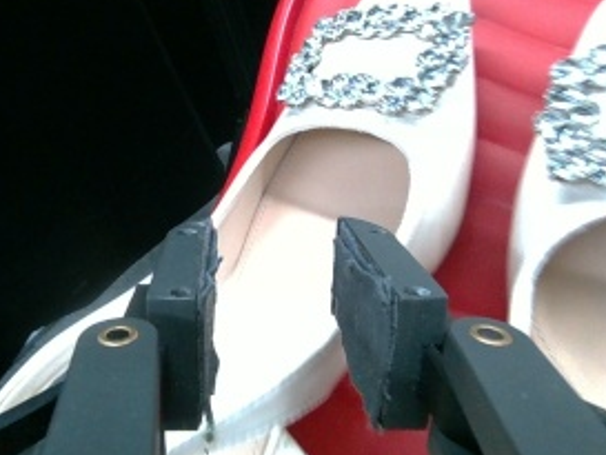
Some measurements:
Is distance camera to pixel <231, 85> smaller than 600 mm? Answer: no
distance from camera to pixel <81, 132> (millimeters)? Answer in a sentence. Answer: Pixel <81, 132> is at a depth of 1126 mm.
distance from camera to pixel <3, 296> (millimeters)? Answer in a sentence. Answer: Seen from the camera, pixel <3, 296> lies at a depth of 1159 mm.
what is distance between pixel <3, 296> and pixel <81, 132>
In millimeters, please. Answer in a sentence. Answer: The actual distance between pixel <3, 296> and pixel <81, 132> is close to 478 mm.
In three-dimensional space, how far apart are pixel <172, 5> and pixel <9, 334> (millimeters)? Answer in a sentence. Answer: From pixel <172, 5> to pixel <9, 334> it is 972 mm.
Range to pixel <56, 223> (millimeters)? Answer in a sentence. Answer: From the viewpoint of this photo, pixel <56, 223> is 1186 mm away.
